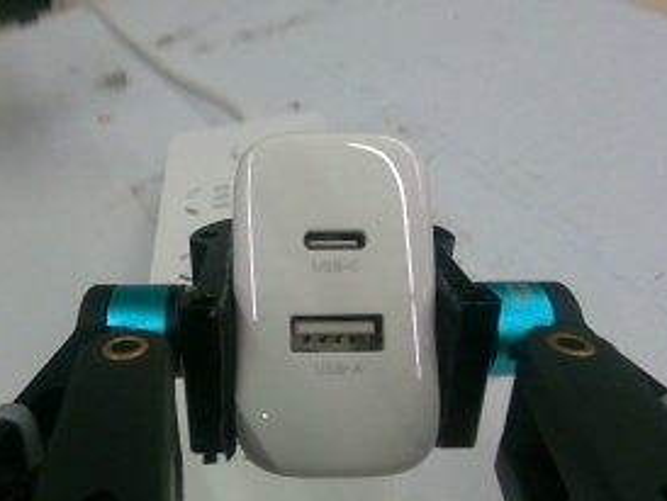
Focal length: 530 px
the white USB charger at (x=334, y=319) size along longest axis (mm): 61
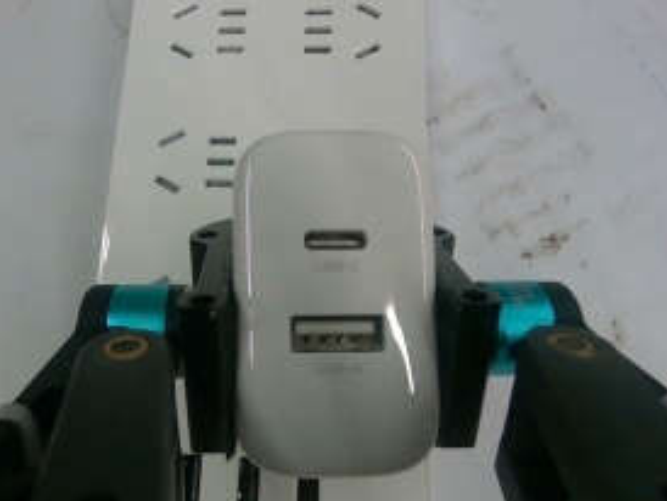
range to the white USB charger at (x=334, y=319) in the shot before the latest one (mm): 91
